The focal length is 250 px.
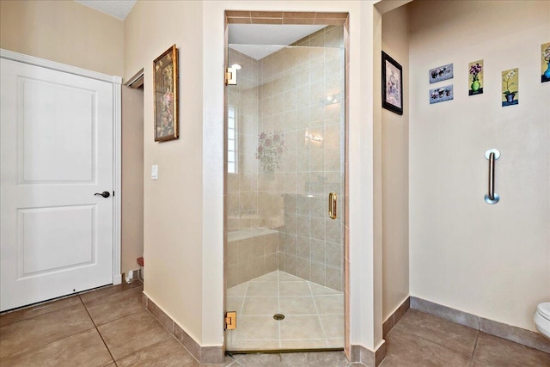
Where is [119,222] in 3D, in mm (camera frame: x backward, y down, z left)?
(-2676, 408, 1644)

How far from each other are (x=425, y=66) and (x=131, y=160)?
9.82 feet

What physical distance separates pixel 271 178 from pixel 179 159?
689mm

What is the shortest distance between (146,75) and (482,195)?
9.41 ft

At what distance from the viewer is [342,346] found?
5.40 ft

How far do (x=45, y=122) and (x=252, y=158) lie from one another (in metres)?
1.93

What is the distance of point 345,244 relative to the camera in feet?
5.30

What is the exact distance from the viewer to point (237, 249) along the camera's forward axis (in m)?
1.79

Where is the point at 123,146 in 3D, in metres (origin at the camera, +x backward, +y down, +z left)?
(-2.71, -0.40, 1.62)

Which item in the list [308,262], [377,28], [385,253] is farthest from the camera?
[308,262]

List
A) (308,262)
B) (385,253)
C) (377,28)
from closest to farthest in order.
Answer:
(377,28)
(385,253)
(308,262)

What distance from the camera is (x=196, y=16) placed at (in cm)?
159

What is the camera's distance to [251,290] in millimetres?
1855

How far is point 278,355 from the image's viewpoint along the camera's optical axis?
1.61 m

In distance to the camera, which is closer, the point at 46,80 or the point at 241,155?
the point at 241,155

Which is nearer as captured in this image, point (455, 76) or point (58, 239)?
point (455, 76)

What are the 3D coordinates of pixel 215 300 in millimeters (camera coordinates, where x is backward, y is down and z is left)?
(-1555, 716, 366)

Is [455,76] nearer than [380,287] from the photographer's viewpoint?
No

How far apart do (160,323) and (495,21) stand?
3309 millimetres

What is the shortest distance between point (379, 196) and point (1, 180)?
9.64ft

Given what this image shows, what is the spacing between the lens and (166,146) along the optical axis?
194 cm

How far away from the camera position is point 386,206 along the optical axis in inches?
71.4

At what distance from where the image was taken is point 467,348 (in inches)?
65.4
